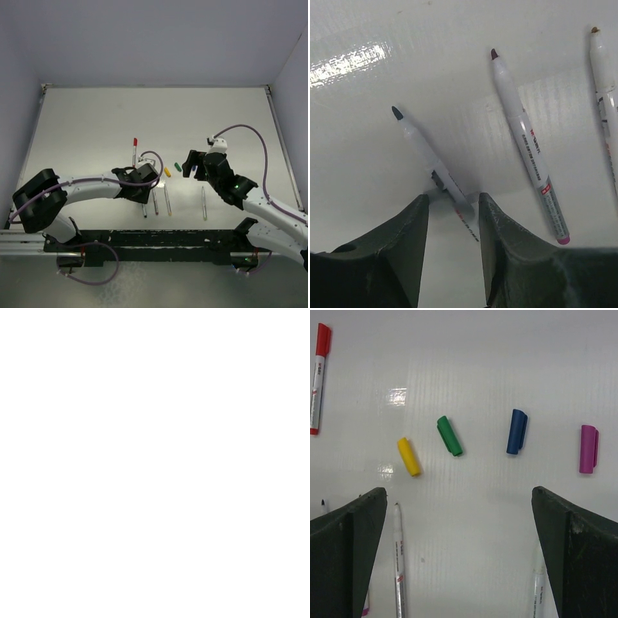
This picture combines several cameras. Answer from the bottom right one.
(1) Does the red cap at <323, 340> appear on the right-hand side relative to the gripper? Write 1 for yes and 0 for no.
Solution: 0
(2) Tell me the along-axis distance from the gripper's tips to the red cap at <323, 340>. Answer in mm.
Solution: 240mm
